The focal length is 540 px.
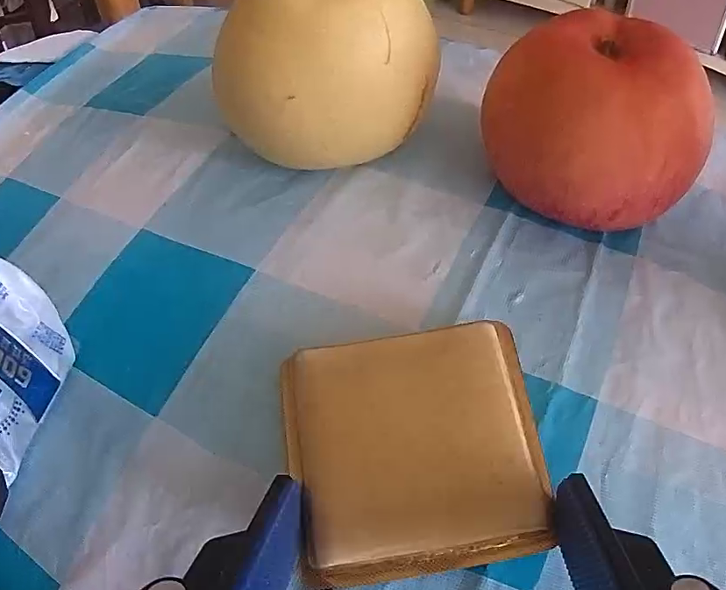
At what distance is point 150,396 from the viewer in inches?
5.79

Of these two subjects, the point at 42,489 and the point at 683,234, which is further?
the point at 683,234

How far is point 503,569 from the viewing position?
4.39 inches

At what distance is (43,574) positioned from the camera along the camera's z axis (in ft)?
0.381

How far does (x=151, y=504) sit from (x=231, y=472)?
0.080 feet

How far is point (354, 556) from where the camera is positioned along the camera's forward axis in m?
0.108

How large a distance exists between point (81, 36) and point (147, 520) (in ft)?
1.162

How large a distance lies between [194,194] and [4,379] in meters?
0.100

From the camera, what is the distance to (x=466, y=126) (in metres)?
0.209

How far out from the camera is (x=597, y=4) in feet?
3.318

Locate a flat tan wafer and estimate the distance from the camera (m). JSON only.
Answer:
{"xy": [416, 447], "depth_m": 0.120}

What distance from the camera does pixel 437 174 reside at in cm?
19.2

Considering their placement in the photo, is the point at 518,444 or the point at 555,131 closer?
the point at 518,444

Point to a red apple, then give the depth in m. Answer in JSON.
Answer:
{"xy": [599, 117], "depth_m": 0.133}

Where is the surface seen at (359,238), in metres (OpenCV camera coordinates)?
(-0.001, -0.019, 0.176)

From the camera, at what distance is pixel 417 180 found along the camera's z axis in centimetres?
19.1

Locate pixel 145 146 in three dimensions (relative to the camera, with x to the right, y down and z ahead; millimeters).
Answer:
(-97, -67, 220)

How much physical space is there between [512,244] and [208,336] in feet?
0.326

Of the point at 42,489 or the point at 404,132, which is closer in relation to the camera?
the point at 42,489
